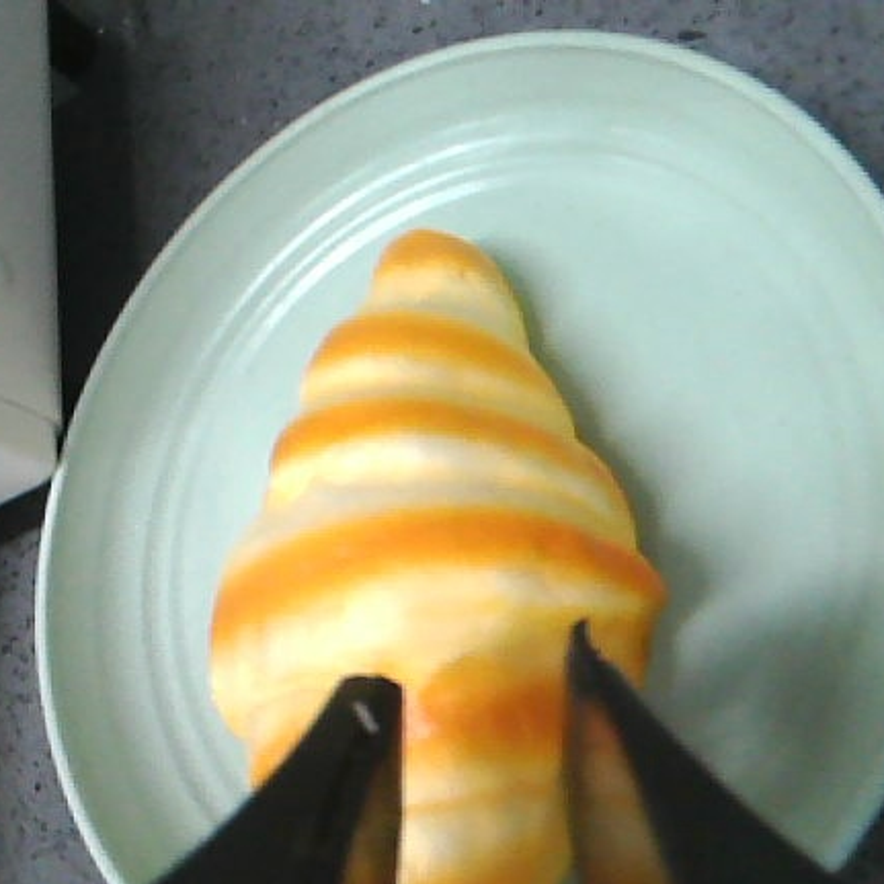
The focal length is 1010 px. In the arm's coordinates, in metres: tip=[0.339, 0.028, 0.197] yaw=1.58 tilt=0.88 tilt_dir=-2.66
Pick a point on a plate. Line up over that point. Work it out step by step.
Plate: at (739, 333)
Spot straight below the gripper: (700, 797)
Error right in the picture ≈ 0.021 m
Error up in the picture ≈ 0.084 m
Picture right, in the arm's axes = (cos(yaw), sin(yaw)) = (cos(1.58), sin(1.58)) = (-0.009, 1.000)
Picture up, in the arm's axes = (-sin(yaw), cos(yaw)) = (-1.000, -0.009)
Move = error right × picture right + error up × picture up = 0.021 × (-0.009, 1.000) + 0.084 × (-1.000, -0.009) = (-0.084, 0.020) m
Target = tip + move = (0.339, 0.028) + (-0.084, 0.020) = (0.255, 0.048) m
Length of the move = √((-0.084)² + 0.020²) = 0.086 m
Lined up before moving (within 0.02 m)? 0.086 ≥ 0.02, so no
